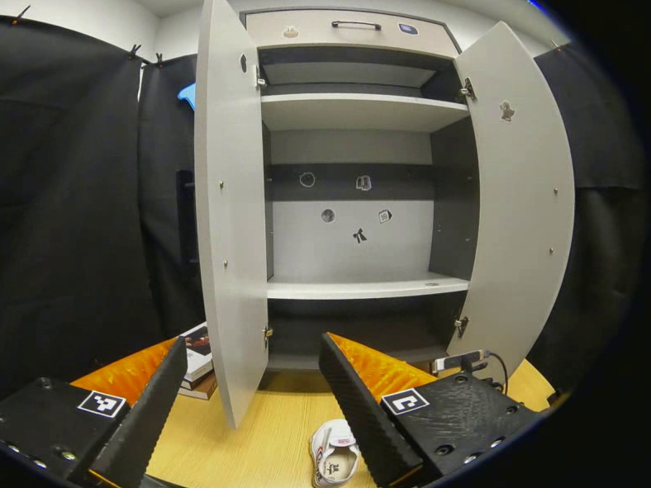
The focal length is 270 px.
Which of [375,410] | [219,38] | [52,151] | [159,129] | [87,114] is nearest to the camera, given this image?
[375,410]

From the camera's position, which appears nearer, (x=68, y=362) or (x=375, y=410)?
(x=375, y=410)

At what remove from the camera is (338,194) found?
677 mm

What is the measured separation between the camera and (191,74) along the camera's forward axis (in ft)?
2.560

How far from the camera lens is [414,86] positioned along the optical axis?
0.629 m

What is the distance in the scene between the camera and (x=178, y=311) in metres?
0.924

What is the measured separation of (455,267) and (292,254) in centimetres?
42.7

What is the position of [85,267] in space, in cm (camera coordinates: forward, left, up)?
(58.8, 75.9, -10.6)

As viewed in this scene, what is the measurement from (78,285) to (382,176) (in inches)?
39.64

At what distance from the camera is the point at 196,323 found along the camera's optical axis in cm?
93.9

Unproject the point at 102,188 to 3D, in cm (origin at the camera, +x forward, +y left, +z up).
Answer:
(63.9, 74.8, 20.9)

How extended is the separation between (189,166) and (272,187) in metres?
0.441

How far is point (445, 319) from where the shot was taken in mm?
602

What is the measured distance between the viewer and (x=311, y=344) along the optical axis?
0.604m

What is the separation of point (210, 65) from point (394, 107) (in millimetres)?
390

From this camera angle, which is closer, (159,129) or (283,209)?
(283,209)

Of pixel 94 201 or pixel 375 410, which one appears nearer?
pixel 375 410

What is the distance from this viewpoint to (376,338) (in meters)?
0.643

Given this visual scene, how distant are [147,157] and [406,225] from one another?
0.965 meters

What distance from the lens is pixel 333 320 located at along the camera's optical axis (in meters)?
0.726

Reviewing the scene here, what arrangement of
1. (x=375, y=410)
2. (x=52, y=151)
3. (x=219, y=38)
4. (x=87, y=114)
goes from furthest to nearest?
(x=87, y=114)
(x=52, y=151)
(x=219, y=38)
(x=375, y=410)

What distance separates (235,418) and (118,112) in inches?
44.55

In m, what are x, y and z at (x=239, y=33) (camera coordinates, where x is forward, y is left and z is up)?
(0.271, 0.107, 0.377)
